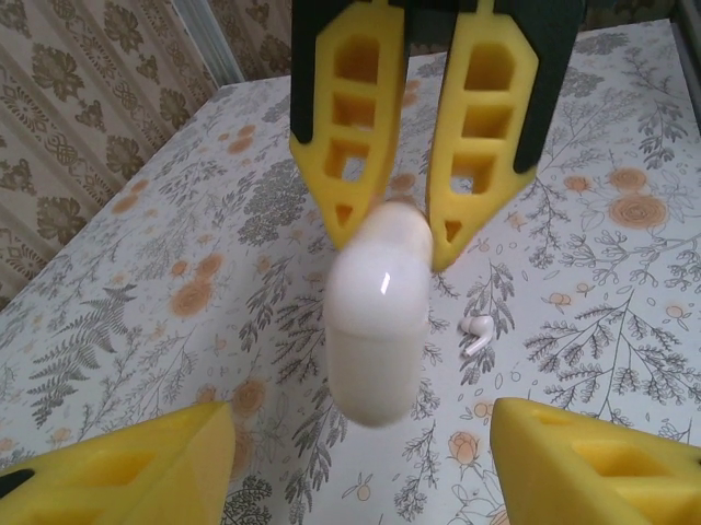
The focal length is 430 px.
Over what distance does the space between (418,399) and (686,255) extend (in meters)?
0.214

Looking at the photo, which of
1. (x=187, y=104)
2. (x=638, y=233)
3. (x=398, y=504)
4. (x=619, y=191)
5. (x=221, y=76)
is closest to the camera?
(x=398, y=504)

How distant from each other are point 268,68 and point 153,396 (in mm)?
669

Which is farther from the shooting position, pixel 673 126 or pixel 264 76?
pixel 264 76

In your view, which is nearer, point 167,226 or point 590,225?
point 590,225

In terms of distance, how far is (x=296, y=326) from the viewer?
0.357 meters

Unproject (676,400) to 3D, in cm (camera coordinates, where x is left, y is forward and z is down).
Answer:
(-18.2, 23.9, 7.8)

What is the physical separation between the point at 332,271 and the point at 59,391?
0.415 meters

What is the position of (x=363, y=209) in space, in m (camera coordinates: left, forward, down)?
(-0.002, 0.113, -0.014)

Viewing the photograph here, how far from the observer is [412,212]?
11.0 centimetres

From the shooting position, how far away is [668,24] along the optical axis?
19.81 inches

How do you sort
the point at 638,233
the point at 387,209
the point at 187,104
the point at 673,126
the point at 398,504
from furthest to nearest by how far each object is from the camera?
the point at 187,104 > the point at 673,126 > the point at 638,233 > the point at 398,504 > the point at 387,209

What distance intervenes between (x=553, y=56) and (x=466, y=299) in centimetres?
24.8

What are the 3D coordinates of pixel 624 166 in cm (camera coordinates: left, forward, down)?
(-23.7, 37.1, -8.5)

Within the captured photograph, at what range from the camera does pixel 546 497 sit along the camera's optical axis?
66mm

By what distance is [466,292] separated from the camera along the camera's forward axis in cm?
33.0

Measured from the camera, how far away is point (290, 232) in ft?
1.461

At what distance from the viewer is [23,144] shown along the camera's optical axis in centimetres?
53.2

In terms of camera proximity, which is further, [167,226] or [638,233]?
[167,226]

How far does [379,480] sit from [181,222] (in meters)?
0.392

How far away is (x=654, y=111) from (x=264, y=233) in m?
0.406

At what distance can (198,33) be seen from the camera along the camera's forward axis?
0.768 meters

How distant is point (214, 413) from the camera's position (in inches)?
3.30
